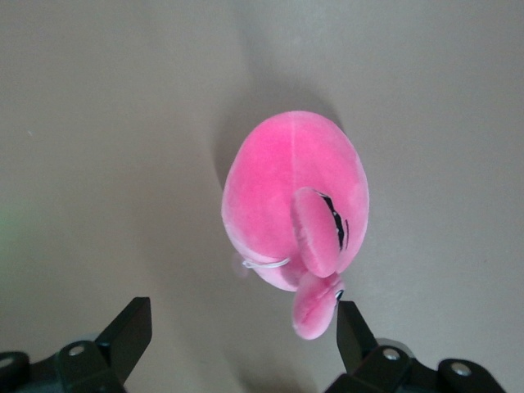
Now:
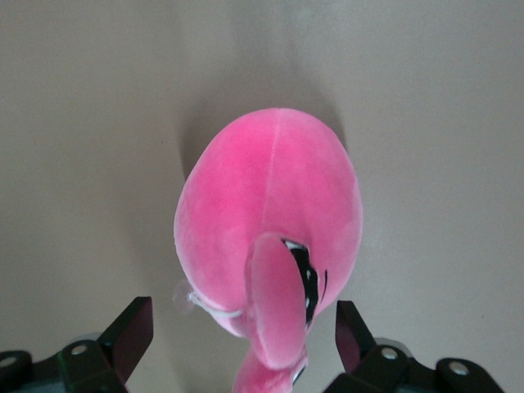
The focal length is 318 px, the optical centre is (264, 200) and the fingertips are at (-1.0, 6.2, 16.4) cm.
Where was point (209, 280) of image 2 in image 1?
[260, 240]
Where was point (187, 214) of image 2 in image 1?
[235, 197]
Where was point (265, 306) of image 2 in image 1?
[311, 226]
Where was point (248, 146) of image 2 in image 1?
[274, 140]
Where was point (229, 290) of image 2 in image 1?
[278, 243]
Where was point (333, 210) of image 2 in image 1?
[344, 175]
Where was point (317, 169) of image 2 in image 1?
[327, 148]
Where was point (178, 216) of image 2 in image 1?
[227, 201]
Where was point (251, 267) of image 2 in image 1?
[296, 207]
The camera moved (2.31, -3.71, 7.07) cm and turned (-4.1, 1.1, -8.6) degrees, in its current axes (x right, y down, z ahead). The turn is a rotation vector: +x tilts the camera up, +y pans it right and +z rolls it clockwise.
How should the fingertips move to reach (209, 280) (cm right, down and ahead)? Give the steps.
In image 1: (260, 240)
Lens distortion: small
Corrected for the turn = (260, 240) rotated by (4.1, -1.1, 8.6) degrees = (250, 216)
Shift in y = 216 − 280 = -64 px
Pixels from centre = 216 − 200 = 16 px
Depth = (focal length × move down − pixels from centre × move ahead) / shift = (318 × (-3.71) − 16 × 7.07) / (-64) = (-1179.78 − 113.12) / (-64) = -1292.9 / (-64) = 20.2 cm
Right of the camera = (x − centre x) × depth / focal length = (209 − 264) × 20.2 / 318 = -3.5 cm
Down from the camera = (y − centre y) × depth / focal length = (280 − 200) × 20.2 / 318 = 5.1 cm
From the fingertips = (right, down, depth) − fingertips = (-3.5, 5.1, 20.2) − (-1.0, 6.2, 16.4) = (-2.5, -1.1, 3.8) cm
Would the fingertips close on that exact spot? no
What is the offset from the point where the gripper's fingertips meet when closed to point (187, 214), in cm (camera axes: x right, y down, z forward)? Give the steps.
In image 1: (235, 197)
Lens distortion: small
Corrected for the turn = (235, 197) rotated by (4.1, -1.1, 8.6) degrees = (231, 169)
Shift in y = 169 − 214 = -45 px
Pixels from centre = 169 − 200 = -31 px
Depth = (focal length × move down − pixels from centre × move ahead) / shift = (318 × (-3.71) − (-31) × 7.07) / (-45) = (-1179.78 − (-219.17)) / (-45) = -960.61 / (-45) = 21.3 cm
Right of the camera = (x − centre x) × depth / focal length = (187 − 264) × 21.3 / 318 = -5.2 cm
Down from the camera = (y − centre y) × depth / focal length = (214 − 200) × 21.3 / 318 = 0.9 cm
From the fingertips = (right, down, depth) − fingertips = (-5.2, 0.9, 21.3) − (-1.0, 6.2, 16.4) = (-4.2, -5.3, 4.9) cm
Would the fingertips close on that exact spot? no
